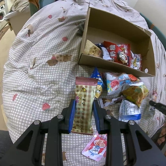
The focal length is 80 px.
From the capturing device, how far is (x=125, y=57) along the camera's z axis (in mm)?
230

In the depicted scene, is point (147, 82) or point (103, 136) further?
point (147, 82)

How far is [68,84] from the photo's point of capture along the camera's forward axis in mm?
202

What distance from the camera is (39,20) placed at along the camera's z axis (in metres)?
0.231

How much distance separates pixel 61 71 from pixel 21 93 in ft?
0.425

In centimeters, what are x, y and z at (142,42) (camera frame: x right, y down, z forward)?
(28.0, -18.8, 25.1)

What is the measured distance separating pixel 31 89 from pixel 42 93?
0.037 m

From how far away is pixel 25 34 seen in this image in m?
0.205

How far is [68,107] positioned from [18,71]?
0.222 metres

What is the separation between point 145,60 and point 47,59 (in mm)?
384

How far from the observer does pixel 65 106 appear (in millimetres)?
189

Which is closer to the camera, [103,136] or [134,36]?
[103,136]

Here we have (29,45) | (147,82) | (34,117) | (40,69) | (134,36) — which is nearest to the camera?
(34,117)

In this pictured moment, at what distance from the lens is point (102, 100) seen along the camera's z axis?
21.5 centimetres

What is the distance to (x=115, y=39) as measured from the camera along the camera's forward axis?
28.0cm

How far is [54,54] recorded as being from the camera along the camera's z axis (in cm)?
22.0

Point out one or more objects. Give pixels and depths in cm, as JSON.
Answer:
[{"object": "bar", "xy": [84, 102], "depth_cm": 11.7}]

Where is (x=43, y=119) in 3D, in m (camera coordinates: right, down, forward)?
(-0.099, 0.093, 0.164)
